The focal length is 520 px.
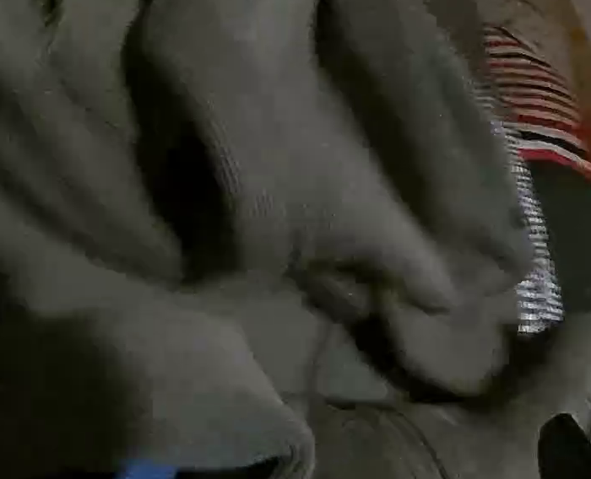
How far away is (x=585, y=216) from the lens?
2.489 feet

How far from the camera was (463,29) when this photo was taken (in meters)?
0.754

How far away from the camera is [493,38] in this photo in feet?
2.976

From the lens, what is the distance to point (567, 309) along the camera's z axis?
26.01 inches

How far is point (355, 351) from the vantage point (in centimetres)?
25.6

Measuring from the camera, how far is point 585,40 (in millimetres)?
1162

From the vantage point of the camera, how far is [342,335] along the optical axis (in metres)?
0.251
